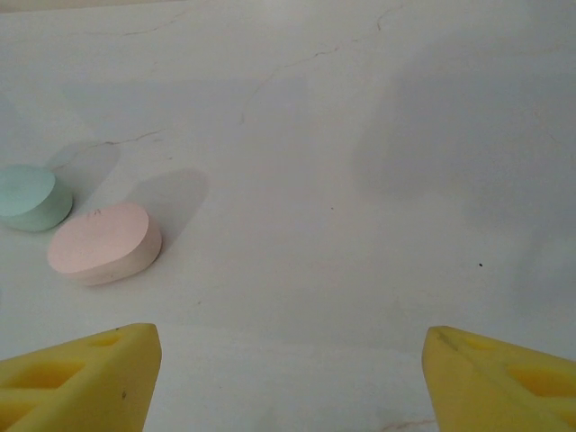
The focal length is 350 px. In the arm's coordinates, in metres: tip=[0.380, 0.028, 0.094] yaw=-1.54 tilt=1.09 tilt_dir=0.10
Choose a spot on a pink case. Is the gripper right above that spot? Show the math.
Pink case: at (103, 242)
Going straight down, the gripper lands at: (311, 392)
Error right in the picture ≈ -0.110 m
Error up in the picture ≈ 0.071 m
Picture right, in the arm's axes = (cos(yaw), sin(yaw)) = (cos(-1.54), sin(-1.54)) = (0.031, -1.000)
Picture up, in the arm's axes = (-sin(yaw), cos(yaw)) = (1.000, 0.031)
Move = error right × picture right + error up × picture up = -0.110 × (0.031, -1.000) + 0.071 × (1.000, 0.031) = (0.068, 0.112) m
Target = tip + move = (0.380, 0.028) + (0.068, 0.112) = (0.448, 0.140) m
Length of the move = √(0.068² + 0.112²) = 0.131 m
Lined up (within 0.02 m)? 0.131 ≥ 0.02, so no
